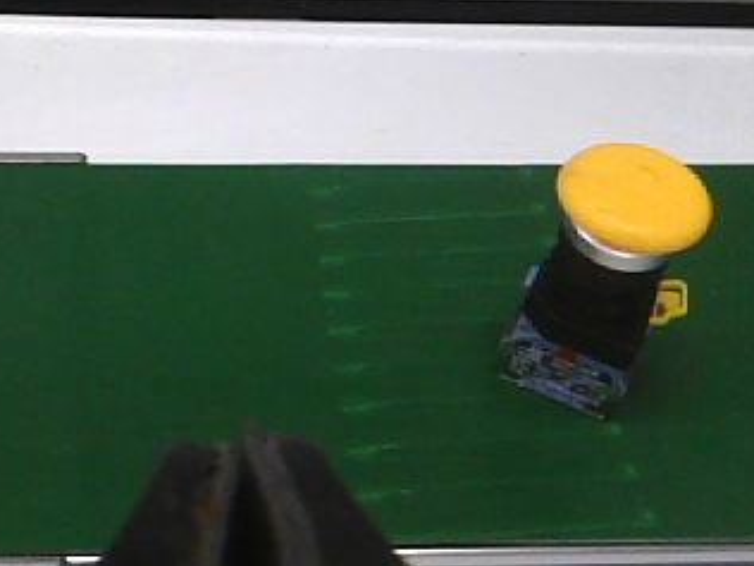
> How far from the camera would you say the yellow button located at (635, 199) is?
12.1 inches
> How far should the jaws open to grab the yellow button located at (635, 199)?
1.5 inches
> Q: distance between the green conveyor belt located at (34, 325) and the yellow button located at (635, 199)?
6.9 inches
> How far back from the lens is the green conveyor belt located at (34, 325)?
13.9 inches
